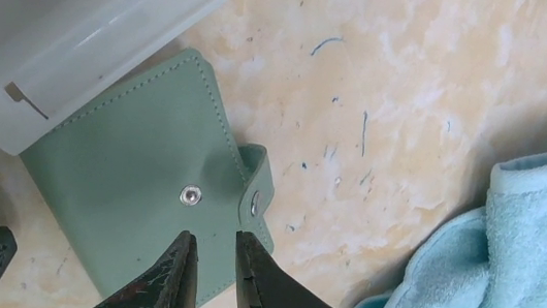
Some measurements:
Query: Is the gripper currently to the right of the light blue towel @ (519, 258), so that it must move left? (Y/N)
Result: N
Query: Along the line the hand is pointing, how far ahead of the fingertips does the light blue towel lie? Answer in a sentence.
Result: Only counting the approach direction, the light blue towel is forward of the fingertip plane by 62 mm.
